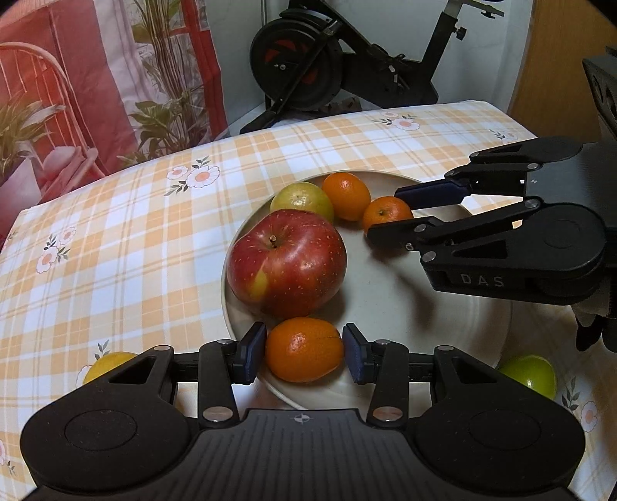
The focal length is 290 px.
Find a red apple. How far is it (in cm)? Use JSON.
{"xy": [288, 266], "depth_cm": 14.2}
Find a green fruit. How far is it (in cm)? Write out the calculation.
Location: (303, 195)
Edge pixels: (276, 194), (332, 204)
Apparent size = √((332 − 276)² + (204 − 194)²) = 57 px
Actual size ≈ 4.0 cm
Distance from the camera = focal length × actual size ÷ apparent size = 290 × 4.0 ÷ 57 = 20.4 cm
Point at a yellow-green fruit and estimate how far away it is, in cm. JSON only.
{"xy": [97, 367], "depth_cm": 12.0}
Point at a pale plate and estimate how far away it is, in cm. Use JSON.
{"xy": [386, 295], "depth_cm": 19.2}
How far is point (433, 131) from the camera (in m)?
0.329
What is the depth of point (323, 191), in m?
0.204
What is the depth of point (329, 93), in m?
1.105
